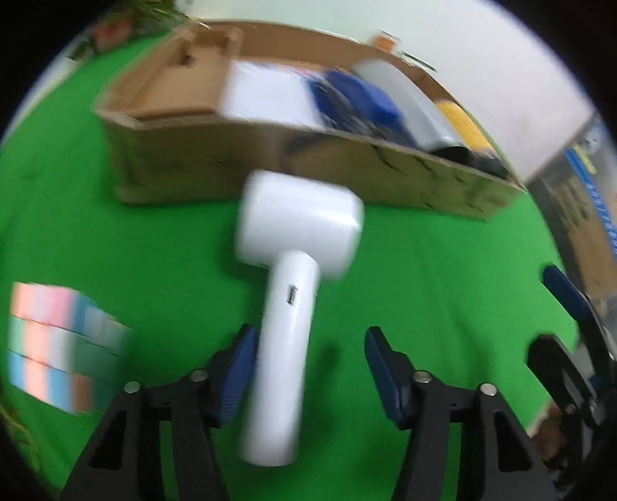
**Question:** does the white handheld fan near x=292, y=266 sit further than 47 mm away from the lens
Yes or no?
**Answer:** yes

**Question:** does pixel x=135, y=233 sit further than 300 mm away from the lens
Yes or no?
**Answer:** no

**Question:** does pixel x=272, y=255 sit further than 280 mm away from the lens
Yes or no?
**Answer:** no

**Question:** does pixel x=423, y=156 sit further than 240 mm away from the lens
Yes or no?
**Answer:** no

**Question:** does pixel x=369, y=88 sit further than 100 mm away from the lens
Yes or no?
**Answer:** yes

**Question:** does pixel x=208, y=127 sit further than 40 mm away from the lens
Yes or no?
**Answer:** yes

